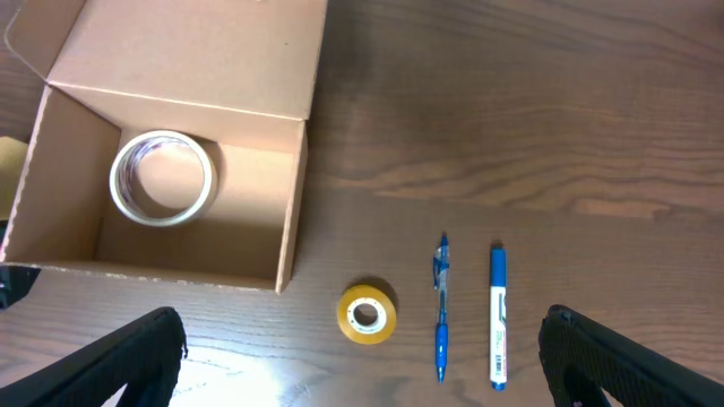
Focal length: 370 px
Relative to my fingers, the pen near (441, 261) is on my right.
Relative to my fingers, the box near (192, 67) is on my left.
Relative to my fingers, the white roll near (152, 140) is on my left.
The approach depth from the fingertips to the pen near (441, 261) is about 24.5 cm.
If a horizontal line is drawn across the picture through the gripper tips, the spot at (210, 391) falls below it.
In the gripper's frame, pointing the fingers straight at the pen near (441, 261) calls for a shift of 8.3 cm right and 14.1 cm down.
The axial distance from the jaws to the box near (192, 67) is 23.3 cm.
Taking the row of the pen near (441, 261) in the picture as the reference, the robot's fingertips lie below it.
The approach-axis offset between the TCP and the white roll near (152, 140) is 27.2 cm.
